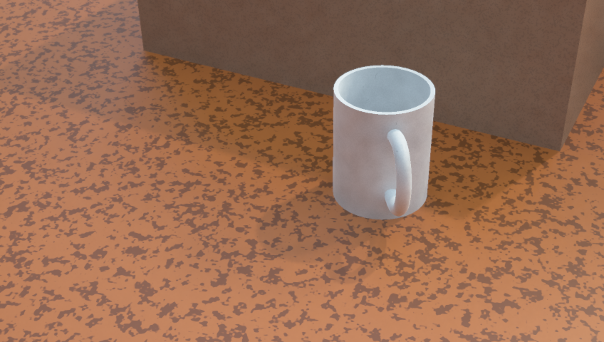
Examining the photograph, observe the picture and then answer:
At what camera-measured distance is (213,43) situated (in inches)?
31.91

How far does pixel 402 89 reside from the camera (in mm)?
642

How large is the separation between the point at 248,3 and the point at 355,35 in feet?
0.336

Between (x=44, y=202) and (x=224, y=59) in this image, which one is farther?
(x=224, y=59)

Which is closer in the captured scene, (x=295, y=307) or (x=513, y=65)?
(x=295, y=307)

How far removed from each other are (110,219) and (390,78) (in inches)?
8.81

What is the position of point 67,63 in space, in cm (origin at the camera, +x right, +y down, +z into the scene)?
(-22.0, -10.0, 83.6)

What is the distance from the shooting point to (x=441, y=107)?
0.731 meters

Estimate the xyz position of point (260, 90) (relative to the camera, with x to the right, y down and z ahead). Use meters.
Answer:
(-0.037, -0.071, 0.789)

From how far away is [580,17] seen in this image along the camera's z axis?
2.092 ft

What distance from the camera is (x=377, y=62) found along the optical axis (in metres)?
0.738

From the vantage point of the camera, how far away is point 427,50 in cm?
71.0

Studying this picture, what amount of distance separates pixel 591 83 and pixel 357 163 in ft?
0.893

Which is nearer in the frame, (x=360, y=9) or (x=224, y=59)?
(x=360, y=9)

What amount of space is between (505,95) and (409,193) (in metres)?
0.169

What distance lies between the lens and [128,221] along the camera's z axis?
0.633 metres

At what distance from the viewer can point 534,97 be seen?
2.254ft
